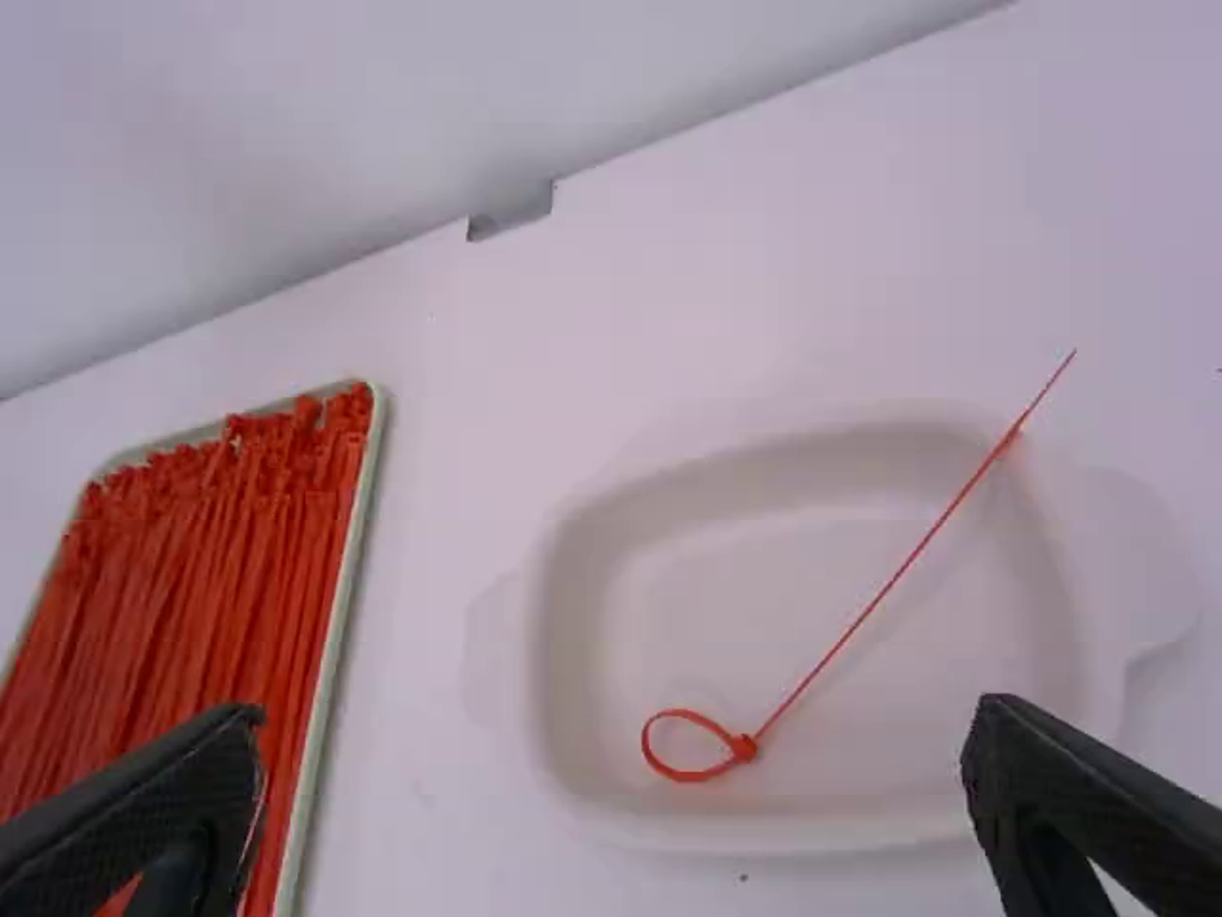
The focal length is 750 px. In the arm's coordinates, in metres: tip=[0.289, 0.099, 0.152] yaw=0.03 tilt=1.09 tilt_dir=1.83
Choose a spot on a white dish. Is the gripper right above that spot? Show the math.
White dish: pixel (841, 812)
Going straight down, the gripper lands at: (855, 871)
Gap right in the picture ≈ 0.001 m
Gap up in the picture ≈ 0.014 m
Picture right, in the arm's axes = (cos(yaw), sin(yaw)) = (cos(0.03), sin(0.03)) = (1.000, 0.030)
Picture up, in the arm's axes = (-sin(yaw), cos(yaw)) = (-0.030, 1.000)
Move = gap right × picture right + gap up × picture up = 0.001 × (1.000, 0.030) + 0.014 × (-0.030, 1.000) = (0.001, 0.014) m
Target = tip + move = (0.289, 0.099) + (0.001, 0.014) = (0.290, 0.113) m
Length of the move = √(0.001² + 0.014²) = 0.014 m
Lined up (within 0.02 m)? 0.014 < 0.02, so yes
